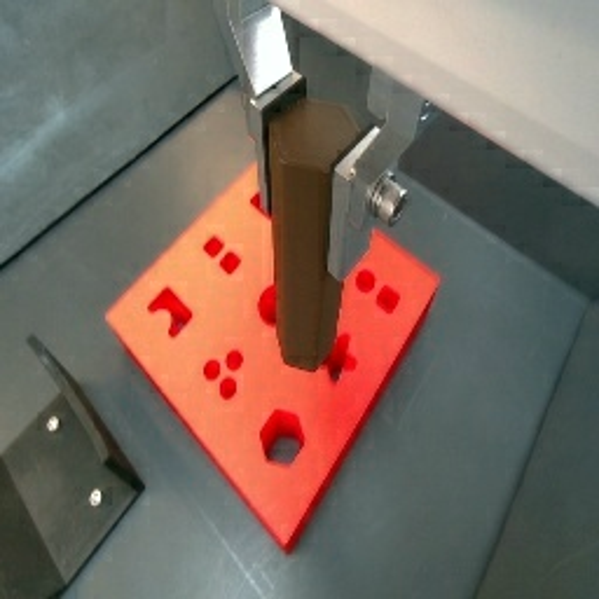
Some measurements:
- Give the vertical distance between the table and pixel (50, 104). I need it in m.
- 0.067 m
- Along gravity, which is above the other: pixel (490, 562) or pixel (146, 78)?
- Pixel (146, 78)
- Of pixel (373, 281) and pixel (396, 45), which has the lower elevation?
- Pixel (373, 281)
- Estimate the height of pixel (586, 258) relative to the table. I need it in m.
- 0.035 m
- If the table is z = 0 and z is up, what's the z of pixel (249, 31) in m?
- 0.274 m
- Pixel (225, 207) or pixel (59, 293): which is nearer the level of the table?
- Pixel (59, 293)
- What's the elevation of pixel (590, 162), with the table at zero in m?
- 0.296 m
